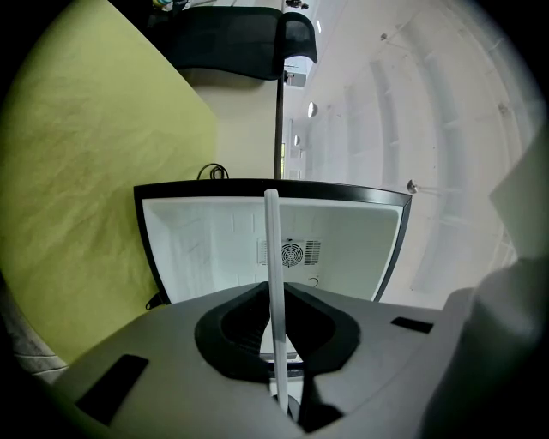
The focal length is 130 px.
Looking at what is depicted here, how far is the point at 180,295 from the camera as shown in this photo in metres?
0.208

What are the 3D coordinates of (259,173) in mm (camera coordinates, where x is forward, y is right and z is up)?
(528, -68, 188)

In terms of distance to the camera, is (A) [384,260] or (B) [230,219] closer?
(A) [384,260]

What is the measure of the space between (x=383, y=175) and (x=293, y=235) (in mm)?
1251

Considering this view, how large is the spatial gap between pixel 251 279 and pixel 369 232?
0.373m

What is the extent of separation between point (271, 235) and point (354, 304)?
0.070m

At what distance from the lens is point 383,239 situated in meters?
0.198

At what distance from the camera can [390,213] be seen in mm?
180

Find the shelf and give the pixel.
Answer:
(273, 258)

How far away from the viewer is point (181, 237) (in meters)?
0.219

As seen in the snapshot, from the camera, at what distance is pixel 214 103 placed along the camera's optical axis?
0.427 meters

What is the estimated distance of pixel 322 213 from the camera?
0.372 m

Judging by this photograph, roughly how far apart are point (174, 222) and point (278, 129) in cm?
52.3

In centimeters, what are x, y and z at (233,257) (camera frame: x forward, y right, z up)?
(38.9, -13.2, -12.5)

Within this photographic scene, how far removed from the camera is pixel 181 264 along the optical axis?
217 mm

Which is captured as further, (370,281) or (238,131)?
(238,131)

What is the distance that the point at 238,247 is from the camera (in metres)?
0.382

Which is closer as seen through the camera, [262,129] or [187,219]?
[187,219]
